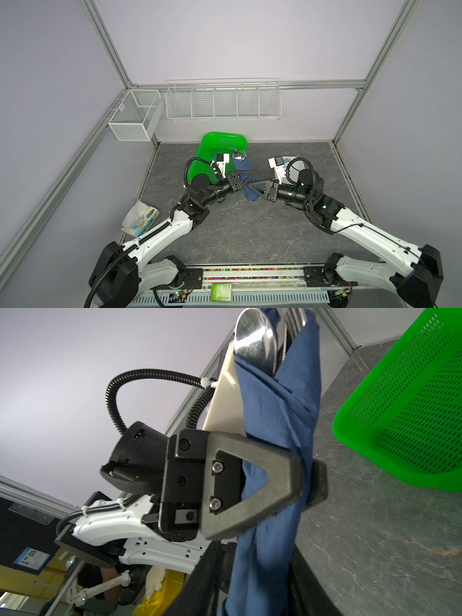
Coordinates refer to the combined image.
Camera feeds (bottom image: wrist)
How far laterally do the gripper fingers have to travel to be aligned with the paper napkin near (281,405)? Use inches. 0.5 inches to the right
From the tips of the fingers, how far forward along the approach axis is the paper napkin near (281,405)? Use inches. 0.5 inches
